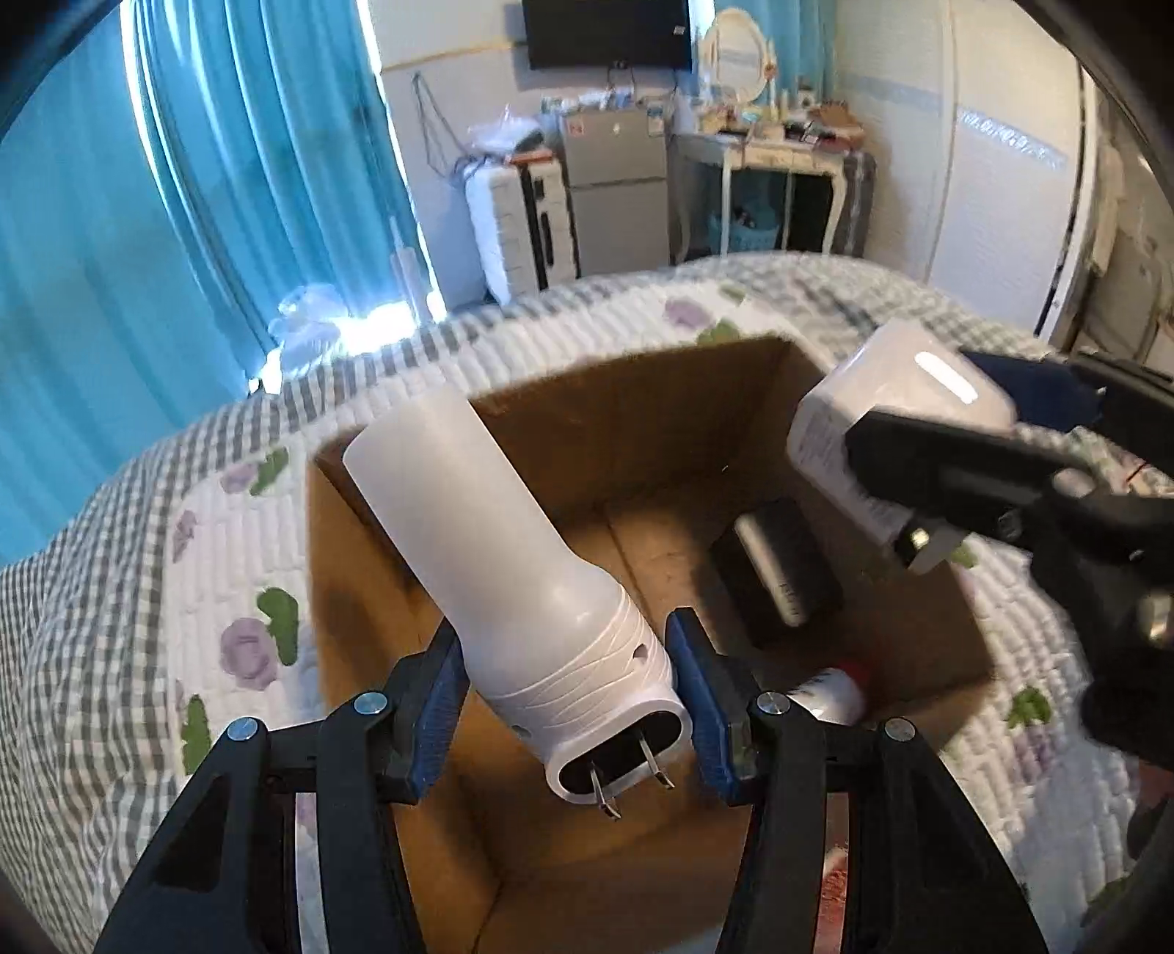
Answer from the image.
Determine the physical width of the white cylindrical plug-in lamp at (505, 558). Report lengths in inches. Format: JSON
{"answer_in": 1.2}
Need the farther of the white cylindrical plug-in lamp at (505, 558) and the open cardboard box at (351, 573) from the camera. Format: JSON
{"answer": "open cardboard box"}
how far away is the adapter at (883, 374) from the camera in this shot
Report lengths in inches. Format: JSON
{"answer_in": 3.1}
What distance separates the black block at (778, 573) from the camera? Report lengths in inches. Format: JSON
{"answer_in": 7.9}
